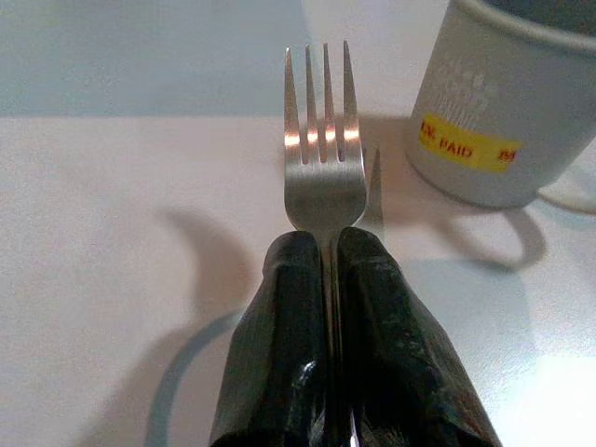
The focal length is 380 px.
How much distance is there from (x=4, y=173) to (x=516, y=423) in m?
0.235

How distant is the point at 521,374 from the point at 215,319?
108 millimetres

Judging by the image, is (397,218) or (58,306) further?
(397,218)

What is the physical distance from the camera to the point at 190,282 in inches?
5.73

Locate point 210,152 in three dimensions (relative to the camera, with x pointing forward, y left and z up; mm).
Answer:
(195, 45, 35)

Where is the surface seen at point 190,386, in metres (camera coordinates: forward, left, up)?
(0.122, 0.035, -0.055)

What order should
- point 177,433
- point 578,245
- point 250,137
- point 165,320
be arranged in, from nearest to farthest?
point 177,433, point 165,320, point 578,245, point 250,137

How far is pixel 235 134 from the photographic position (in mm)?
204

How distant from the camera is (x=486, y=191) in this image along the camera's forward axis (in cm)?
16.2

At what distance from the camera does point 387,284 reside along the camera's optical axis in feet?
0.227

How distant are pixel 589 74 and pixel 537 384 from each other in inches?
4.02

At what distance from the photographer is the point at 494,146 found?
0.474 feet

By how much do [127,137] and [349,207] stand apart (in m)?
0.142

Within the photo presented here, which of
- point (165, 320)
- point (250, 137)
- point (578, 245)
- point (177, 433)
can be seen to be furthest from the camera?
point (250, 137)

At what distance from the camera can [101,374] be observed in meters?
0.123

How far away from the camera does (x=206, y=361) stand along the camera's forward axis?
0.128 metres

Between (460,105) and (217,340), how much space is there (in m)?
0.125

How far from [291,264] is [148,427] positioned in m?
0.081

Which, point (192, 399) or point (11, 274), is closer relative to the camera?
point (192, 399)

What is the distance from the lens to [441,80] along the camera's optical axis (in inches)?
5.74

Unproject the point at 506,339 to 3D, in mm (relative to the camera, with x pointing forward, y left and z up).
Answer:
(136, -75, -44)

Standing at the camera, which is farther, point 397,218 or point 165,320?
point 397,218

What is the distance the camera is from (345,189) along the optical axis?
0.119m
